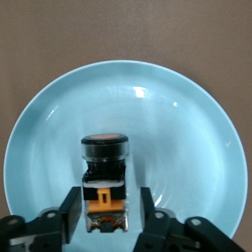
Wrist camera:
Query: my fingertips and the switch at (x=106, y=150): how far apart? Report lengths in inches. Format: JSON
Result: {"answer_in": 2.2}
